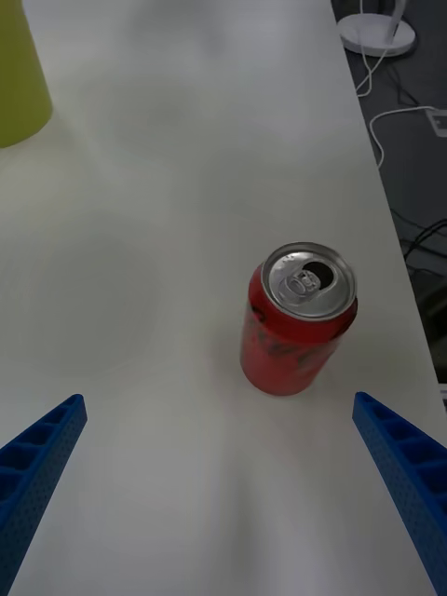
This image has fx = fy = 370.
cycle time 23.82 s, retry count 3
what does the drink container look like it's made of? Metal, probably aluminium
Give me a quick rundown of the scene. A red drink can with its top opened stands on a white table, with blue gripper fingers at the left and right edges of the view. Part of a yellow-green object shows at the top left. Past the table's right edge there are cables and a white round base on a dark floor.
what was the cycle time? The cycle time was 23.82 s.
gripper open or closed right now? The gripper is open, with its two fingers spread wide apart.
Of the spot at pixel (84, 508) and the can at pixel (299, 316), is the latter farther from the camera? No.
